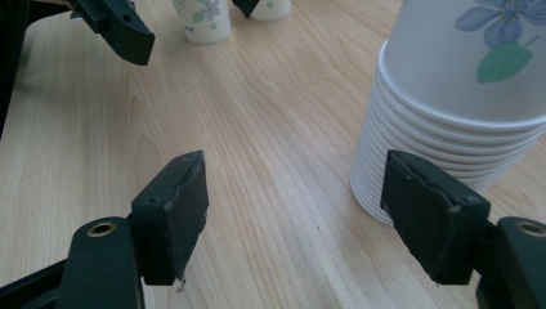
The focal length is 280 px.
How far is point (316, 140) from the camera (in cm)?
22.4
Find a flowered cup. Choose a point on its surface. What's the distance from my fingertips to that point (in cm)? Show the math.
Where the fingertips would meet: pixel (294, 170), depth ≈ 11.2 cm
Flowered cup: pixel (204, 14), depth ≈ 29.7 cm
Forward = object depth − fingertip depth = 29.7 − 11.2 = 18.5 cm
Right of the fingertips ≈ -8.2 cm
Down from the fingertips ≈ -15.5 cm
Straight-line distance = √(forward² + right² + down²) = √(18.5² + (-8.2)² + (-15.5)²) = 25.5 cm
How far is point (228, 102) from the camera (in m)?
0.261
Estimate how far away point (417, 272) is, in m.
0.159
